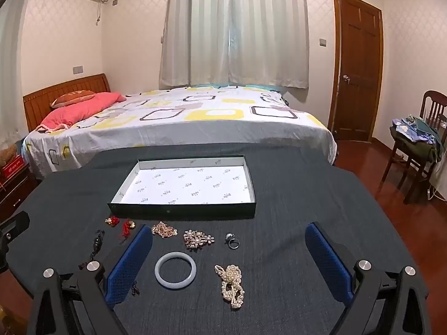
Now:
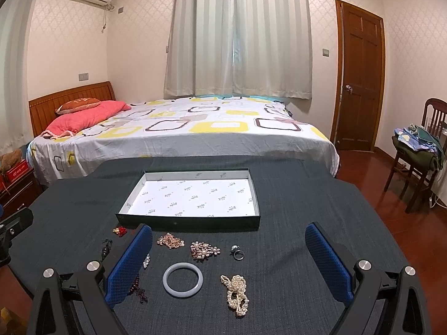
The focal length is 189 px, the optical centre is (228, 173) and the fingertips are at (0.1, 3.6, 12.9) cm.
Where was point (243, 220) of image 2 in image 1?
[238, 207]
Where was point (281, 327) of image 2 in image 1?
[279, 320]
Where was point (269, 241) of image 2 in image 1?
[265, 228]
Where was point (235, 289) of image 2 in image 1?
[230, 279]
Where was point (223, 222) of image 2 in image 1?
[217, 209]
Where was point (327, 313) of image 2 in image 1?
[327, 305]
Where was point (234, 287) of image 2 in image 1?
[229, 277]
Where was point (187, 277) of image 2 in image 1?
[180, 267]
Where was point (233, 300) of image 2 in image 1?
[228, 292]
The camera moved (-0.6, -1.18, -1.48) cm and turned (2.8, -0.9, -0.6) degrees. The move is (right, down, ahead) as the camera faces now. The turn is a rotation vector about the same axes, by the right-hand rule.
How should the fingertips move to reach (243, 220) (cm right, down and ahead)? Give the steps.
Match in image 1: (238, 207)
Lens distortion: small
Without the rotation = (238, 207) rotated by (-2.8, 0.9, 0.6) degrees = (241, 217)
Parallax in y = 217 - 220 = -3 px, too small to triangulate
Depth: about 38.1 cm
Right of the camera: about 3.0 cm
Down from the camera: about 9.7 cm
From the fingertips = (right, down, depth) - fingertips = (3.0, 9.7, 38.1) - (0.1, 3.6, 12.9) = (2.9, 6.1, 25.2) cm
Between the fingers? no
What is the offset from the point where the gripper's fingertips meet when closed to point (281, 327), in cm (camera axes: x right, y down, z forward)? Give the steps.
Match in image 1: (279, 320)
Lens distortion: too large to triangulate
Depth: about 19.9 cm
Right of the camera: about 7.8 cm
Down from the camera: about 22.6 cm
From the fingertips = (right, down, depth) - fingertips = (7.8, 22.6, 19.9) - (0.1, 3.6, 12.9) = (7.7, 19.0, 7.0) cm
Between the fingers? no
